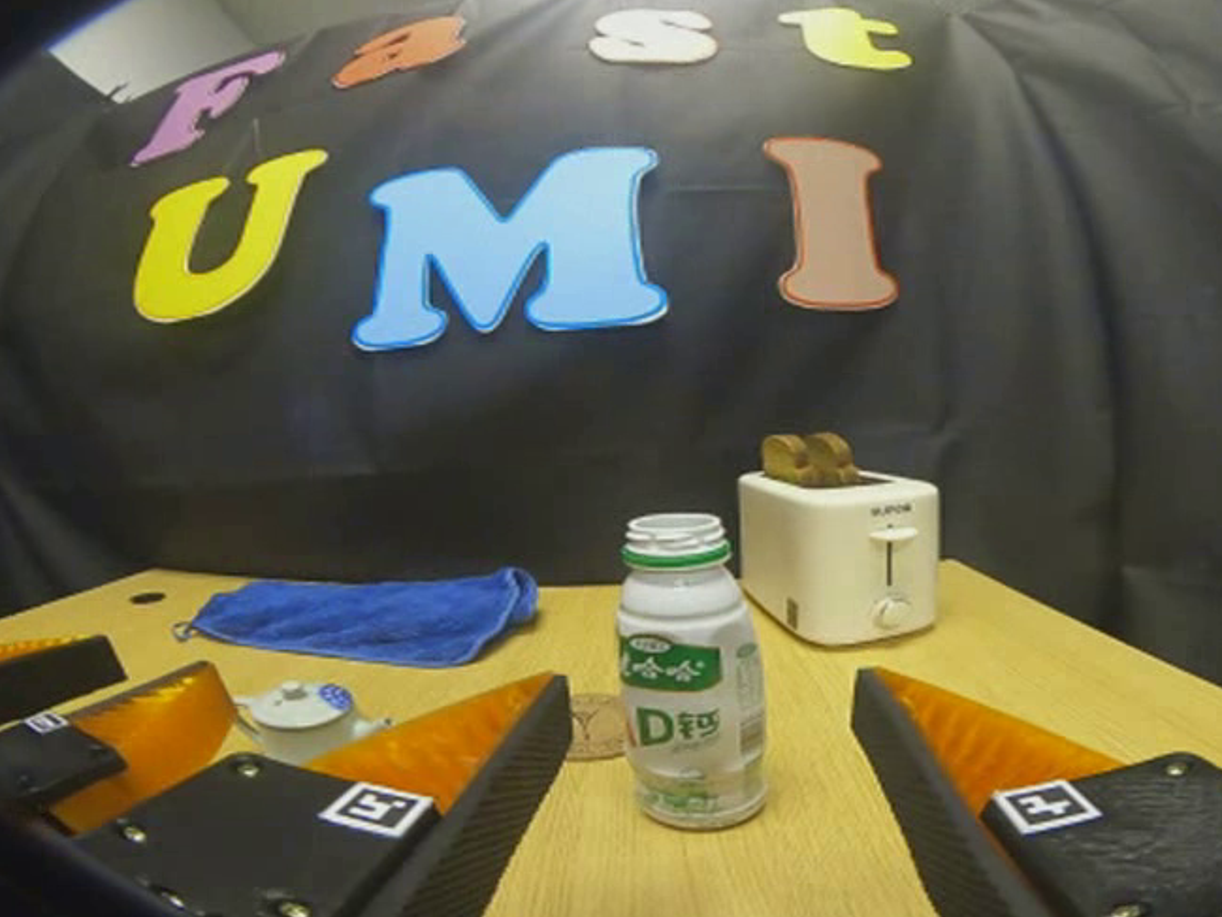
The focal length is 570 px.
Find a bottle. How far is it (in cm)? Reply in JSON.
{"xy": [686, 635], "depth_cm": 20.4}
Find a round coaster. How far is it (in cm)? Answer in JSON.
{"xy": [594, 707], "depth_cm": 34.6}
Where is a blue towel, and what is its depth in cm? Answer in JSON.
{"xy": [368, 622], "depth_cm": 44.7}
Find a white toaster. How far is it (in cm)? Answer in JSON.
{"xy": [836, 541], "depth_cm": 41.0}
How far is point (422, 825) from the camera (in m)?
0.067
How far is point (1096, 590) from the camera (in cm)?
59.3
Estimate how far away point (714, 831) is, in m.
0.222
